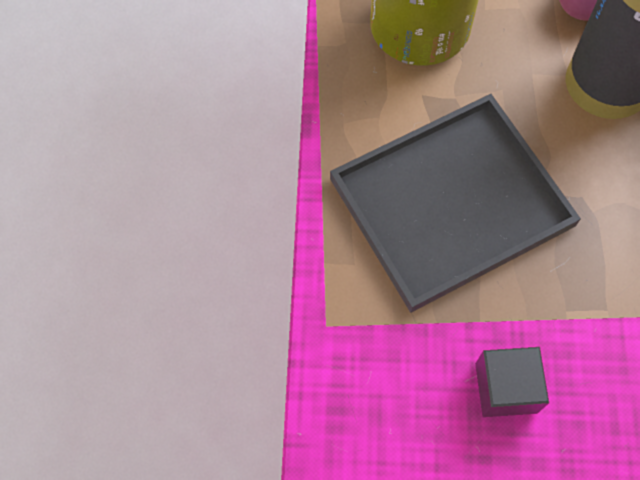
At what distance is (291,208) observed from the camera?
50.55 inches

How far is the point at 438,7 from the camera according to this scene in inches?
19.31

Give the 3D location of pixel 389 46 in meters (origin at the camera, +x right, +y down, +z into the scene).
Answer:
(0.044, -0.123, 0.539)

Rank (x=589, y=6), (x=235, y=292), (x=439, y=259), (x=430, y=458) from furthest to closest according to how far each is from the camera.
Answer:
(x=235, y=292), (x=589, y=6), (x=439, y=259), (x=430, y=458)

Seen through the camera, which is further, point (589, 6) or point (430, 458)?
point (589, 6)

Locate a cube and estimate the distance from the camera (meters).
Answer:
[511, 382], 0.441 meters

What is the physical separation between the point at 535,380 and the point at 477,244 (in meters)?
0.093

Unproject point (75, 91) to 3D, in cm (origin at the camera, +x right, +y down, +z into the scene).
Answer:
(-39.3, -23.9, 136.9)

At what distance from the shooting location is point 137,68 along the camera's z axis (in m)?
1.384

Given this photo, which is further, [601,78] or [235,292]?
[235,292]

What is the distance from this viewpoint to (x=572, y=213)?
1.631 ft

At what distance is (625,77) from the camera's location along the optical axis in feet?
1.616

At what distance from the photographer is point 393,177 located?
51.7 cm

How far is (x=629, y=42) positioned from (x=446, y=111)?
0.118 meters

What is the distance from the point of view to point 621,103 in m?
0.517

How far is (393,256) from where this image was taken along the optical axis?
1.631 ft

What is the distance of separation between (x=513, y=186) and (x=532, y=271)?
54 mm

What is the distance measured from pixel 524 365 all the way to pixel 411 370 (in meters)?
0.064
